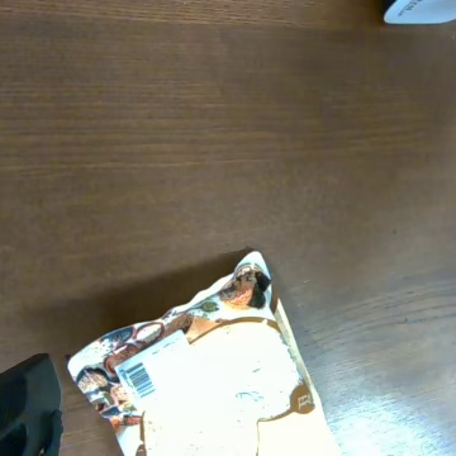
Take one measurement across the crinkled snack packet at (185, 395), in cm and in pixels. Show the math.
Real size ≈ 14.4 cm
Opposite edges: (112, 425), (298, 351)
Apparent size = √((298 − 112)² + (425 − 351)²) = 200 px
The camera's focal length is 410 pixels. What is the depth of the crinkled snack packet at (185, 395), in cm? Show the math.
Distance from the camera = focal length × real size ÷ apparent size = 410 × 14.4 ÷ 200 = 29.5 cm
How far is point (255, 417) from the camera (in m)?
0.307
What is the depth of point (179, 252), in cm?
30.8
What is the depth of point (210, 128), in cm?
31.3
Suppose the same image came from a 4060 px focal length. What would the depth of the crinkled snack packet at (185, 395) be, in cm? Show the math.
Distance from the camera = focal length × real size ÷ apparent size = 4060 × 14.4 ÷ 200 = 292.3 cm
